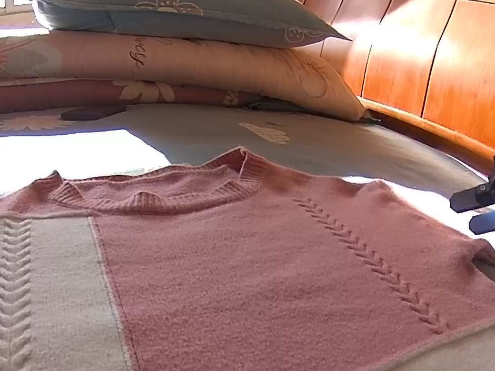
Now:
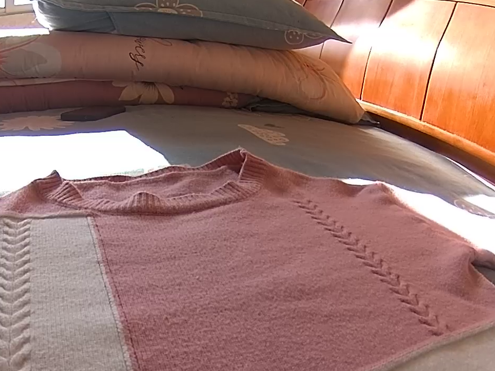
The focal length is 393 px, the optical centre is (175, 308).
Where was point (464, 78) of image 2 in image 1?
[465, 76]
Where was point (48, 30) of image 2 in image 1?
[48, 29]
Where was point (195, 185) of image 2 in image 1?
[195, 184]
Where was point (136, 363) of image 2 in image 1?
[137, 363]
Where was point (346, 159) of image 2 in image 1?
[347, 157]
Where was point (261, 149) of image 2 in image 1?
[262, 148]
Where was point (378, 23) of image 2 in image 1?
[378, 20]
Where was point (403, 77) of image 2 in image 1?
[403, 74]
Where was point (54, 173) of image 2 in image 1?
[54, 173]
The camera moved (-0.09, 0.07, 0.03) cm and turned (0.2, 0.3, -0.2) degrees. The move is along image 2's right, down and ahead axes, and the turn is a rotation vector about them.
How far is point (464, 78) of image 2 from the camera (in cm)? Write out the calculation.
Match in image 1: (465, 76)
Lens distortion: too large to triangulate
Depth by eye ≈ 61.5 cm
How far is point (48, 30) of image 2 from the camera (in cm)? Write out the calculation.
Match in image 1: (48, 29)
Lens distortion: too large to triangulate
Depth by eye ≈ 66.8 cm
